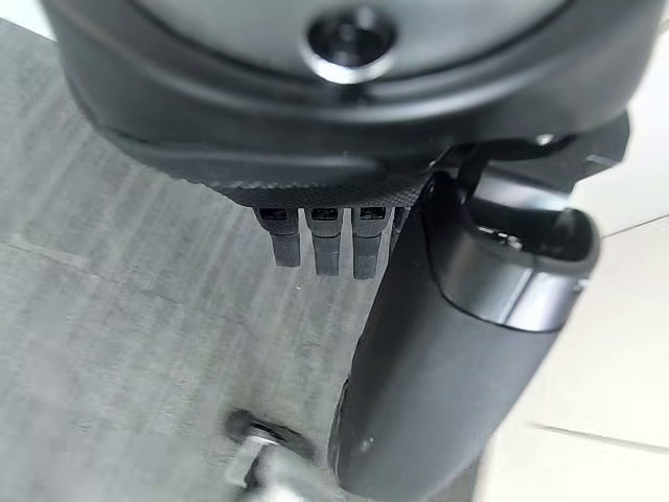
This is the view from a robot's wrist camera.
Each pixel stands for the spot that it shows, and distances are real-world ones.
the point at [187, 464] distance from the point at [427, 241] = 65.0 cm
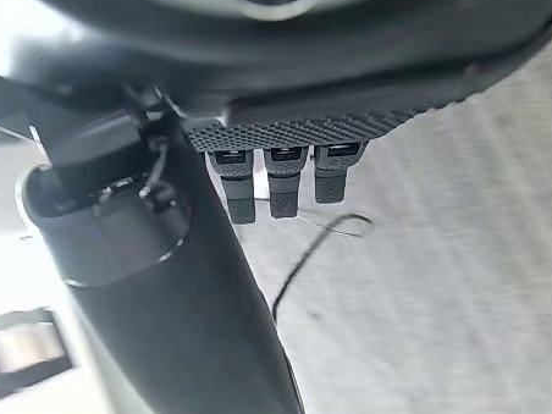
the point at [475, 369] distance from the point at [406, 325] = 14.1 cm
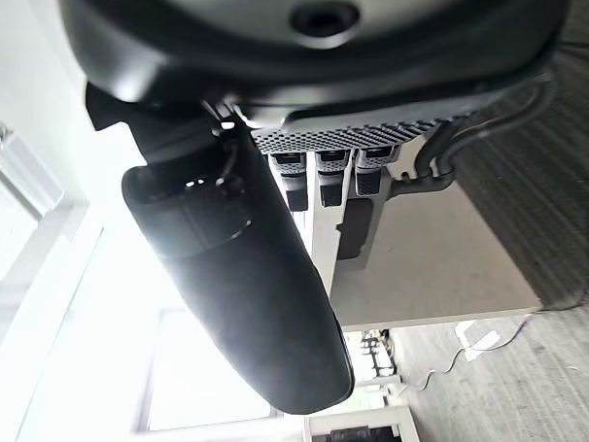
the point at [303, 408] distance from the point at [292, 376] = 1.4 cm
